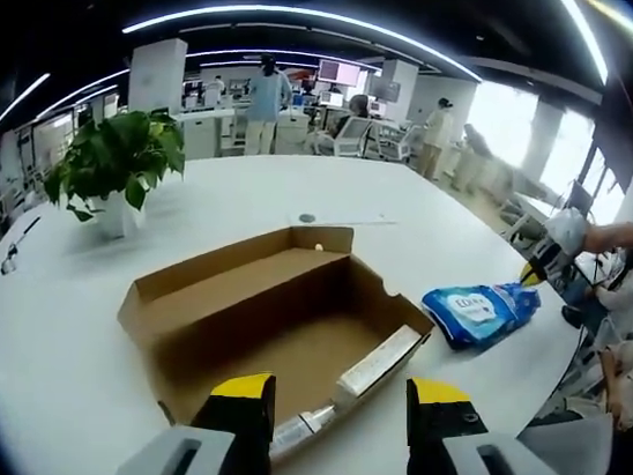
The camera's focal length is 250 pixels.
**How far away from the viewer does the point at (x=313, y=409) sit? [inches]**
8.8 in

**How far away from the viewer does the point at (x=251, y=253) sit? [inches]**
15.8 in

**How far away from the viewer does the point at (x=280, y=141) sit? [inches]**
109.2 in

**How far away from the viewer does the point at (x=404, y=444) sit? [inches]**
7.5 in

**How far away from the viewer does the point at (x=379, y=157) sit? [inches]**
119.6 in

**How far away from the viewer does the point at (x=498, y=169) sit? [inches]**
132.0 in

